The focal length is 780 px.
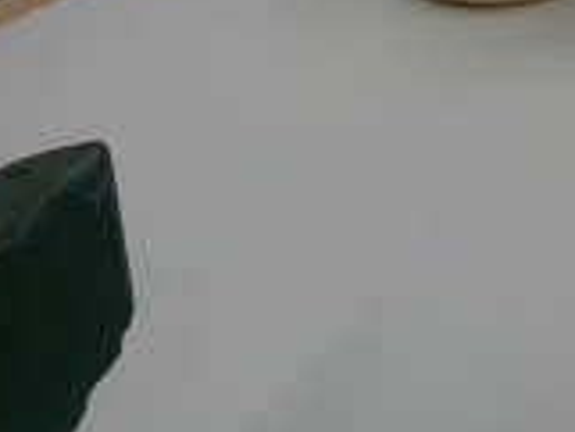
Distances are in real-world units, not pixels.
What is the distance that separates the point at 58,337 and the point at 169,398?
12.4 centimetres

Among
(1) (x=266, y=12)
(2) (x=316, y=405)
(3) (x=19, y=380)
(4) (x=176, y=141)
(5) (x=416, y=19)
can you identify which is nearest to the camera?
(3) (x=19, y=380)

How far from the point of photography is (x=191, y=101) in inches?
12.98

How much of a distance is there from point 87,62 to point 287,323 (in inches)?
8.34

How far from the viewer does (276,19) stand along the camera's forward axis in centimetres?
37.9

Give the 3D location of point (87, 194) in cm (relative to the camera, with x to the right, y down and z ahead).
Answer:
(-2.2, -0.2, 9.1)

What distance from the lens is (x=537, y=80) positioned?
28.8cm

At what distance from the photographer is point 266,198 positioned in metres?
0.264

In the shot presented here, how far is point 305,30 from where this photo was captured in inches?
14.29

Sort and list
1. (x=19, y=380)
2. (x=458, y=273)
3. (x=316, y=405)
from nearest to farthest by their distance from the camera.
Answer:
(x=19, y=380)
(x=316, y=405)
(x=458, y=273)

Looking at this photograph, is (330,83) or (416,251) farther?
(330,83)

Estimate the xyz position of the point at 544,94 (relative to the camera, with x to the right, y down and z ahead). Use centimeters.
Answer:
(9.6, -4.6, 27.8)

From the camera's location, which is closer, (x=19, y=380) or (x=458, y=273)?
(x=19, y=380)

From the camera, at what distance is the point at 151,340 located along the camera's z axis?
0.224 metres

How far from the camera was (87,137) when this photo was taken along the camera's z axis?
0.325m

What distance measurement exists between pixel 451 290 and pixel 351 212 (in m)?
0.050

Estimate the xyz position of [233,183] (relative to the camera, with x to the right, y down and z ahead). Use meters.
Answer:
(-0.017, -0.011, 0.276)

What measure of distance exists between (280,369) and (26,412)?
0.127m

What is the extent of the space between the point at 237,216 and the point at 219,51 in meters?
0.126

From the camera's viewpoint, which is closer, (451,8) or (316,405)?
(316,405)

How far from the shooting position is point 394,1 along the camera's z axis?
372 mm

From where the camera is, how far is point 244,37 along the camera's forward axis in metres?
0.371

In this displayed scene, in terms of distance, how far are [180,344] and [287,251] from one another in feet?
0.142
